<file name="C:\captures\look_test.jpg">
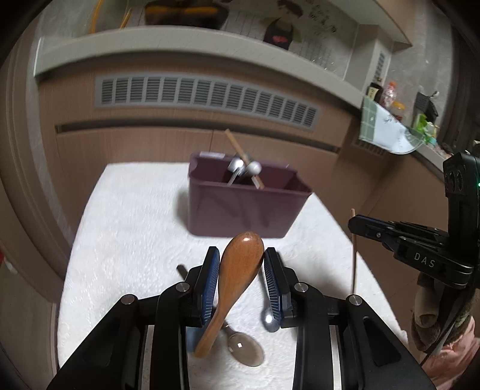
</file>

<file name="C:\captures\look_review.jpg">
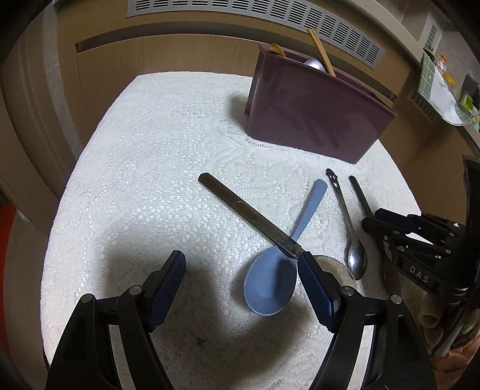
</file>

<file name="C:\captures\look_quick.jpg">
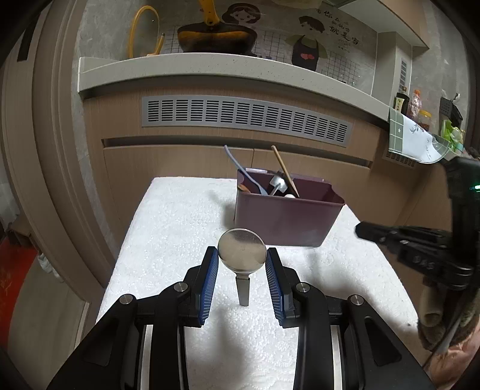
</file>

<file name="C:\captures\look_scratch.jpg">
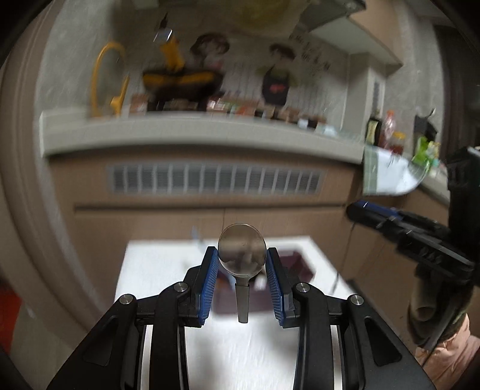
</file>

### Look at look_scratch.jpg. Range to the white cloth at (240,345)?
0.254 metres

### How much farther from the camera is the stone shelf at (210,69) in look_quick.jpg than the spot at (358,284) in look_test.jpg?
0.054 metres

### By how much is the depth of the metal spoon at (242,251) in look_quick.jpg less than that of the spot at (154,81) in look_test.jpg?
0.177 metres

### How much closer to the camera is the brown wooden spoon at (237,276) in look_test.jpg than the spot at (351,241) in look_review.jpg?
0.045 metres

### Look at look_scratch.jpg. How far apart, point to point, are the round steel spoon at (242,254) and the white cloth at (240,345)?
0.256 metres

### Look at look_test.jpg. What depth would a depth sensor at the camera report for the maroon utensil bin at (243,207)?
0.259 metres

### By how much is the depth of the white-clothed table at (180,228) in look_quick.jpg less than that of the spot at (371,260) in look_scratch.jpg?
0.487 metres

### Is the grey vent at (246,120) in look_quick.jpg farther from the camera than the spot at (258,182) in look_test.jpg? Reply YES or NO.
YES

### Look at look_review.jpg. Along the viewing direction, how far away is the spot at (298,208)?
0.166 metres

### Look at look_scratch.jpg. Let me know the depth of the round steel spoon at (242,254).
0.119 metres

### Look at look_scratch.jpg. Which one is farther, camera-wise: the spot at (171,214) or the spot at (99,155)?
the spot at (171,214)

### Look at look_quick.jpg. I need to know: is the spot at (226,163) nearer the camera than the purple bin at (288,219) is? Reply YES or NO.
NO

